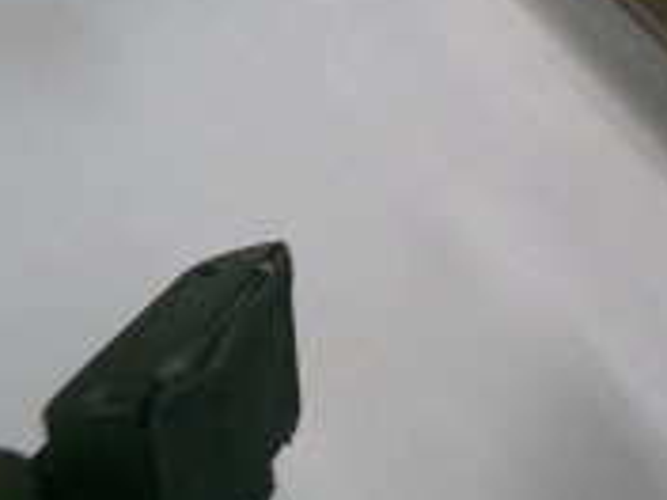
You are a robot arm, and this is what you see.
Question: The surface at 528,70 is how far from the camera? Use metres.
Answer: 0.190 meters

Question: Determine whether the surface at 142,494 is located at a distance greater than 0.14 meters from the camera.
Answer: No

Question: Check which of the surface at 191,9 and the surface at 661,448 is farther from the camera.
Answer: The surface at 191,9

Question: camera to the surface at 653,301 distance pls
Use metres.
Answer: 0.154 meters

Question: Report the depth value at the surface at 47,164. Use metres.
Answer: 0.195 meters

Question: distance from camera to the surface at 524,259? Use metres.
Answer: 0.164 meters

